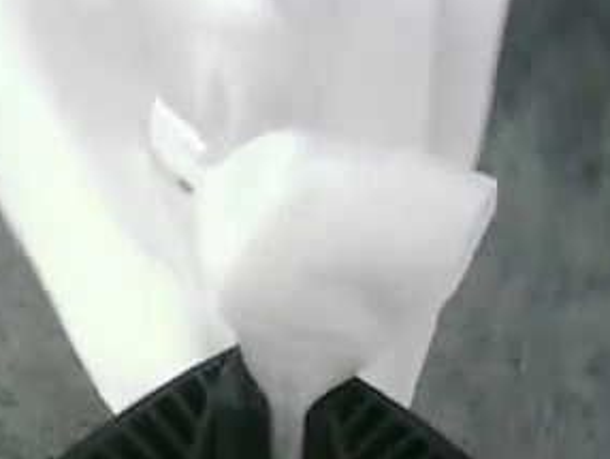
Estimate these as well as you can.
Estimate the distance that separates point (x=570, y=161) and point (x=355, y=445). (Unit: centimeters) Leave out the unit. 12.1
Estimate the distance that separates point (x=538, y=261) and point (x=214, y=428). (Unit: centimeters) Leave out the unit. 12.5
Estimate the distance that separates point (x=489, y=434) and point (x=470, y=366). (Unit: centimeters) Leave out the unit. 2.0
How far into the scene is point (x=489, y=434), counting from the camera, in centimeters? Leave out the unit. 23.8
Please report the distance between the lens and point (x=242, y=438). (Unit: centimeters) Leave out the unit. 12.1
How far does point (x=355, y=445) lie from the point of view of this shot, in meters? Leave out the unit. 0.115
